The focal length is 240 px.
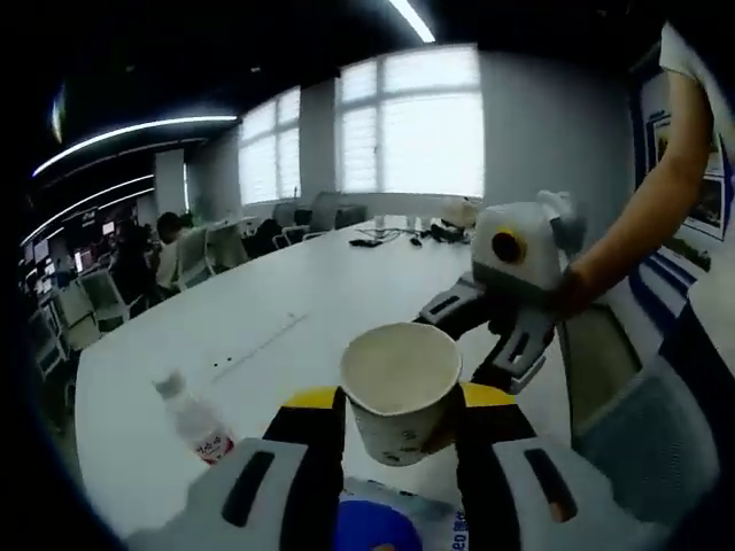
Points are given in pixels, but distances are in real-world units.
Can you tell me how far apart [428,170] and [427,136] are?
38.3cm

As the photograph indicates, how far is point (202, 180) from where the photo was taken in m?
4.08

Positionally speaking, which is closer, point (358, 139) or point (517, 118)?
point (517, 118)

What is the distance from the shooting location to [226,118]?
2755 millimetres

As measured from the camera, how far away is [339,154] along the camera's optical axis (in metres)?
2.62

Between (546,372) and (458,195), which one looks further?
(458,195)

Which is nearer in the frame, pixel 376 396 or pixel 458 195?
pixel 376 396

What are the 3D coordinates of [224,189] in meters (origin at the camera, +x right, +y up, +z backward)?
(-3.426, 1.913, -3.840)

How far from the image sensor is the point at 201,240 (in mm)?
1597

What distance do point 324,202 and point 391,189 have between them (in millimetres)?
800

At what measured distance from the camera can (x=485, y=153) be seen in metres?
1.97

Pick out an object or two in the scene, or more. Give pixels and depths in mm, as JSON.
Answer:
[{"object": "white counter", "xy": [276, 333], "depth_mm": 487}]

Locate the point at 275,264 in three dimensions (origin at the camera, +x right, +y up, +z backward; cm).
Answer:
(-48.4, 7.8, -92.5)

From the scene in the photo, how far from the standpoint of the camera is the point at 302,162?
2.87 m

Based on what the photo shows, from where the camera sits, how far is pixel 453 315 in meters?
0.18

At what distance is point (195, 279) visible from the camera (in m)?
1.52

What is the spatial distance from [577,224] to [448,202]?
1630 millimetres

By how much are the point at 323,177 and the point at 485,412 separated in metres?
3.22
